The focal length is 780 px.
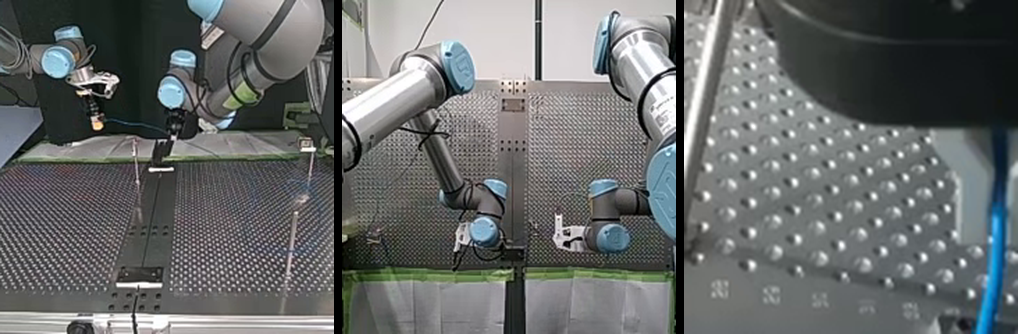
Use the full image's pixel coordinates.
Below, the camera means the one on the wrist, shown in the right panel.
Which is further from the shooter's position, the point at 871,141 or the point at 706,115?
the point at 871,141

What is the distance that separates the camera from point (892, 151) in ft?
1.41

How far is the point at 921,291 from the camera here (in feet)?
1.14

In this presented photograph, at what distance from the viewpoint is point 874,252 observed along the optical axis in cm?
36.2

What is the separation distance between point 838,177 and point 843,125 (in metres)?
0.05

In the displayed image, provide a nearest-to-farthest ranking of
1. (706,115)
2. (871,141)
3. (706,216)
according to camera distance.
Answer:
(706,115) < (706,216) < (871,141)

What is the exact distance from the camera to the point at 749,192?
0.37 m

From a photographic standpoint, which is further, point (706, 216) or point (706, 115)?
point (706, 216)

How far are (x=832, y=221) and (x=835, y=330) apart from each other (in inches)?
2.60

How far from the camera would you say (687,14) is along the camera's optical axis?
18.89 inches

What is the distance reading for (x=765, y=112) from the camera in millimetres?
422

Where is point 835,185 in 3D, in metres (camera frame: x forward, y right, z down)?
(0.390, -0.008, 0.009)

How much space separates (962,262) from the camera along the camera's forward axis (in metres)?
0.37

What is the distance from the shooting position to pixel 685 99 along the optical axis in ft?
1.35

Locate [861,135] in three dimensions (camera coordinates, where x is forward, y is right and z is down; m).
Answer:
(0.431, 0.006, -0.017)

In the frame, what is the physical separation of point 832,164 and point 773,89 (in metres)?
0.07

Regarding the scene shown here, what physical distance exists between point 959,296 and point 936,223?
4.9cm
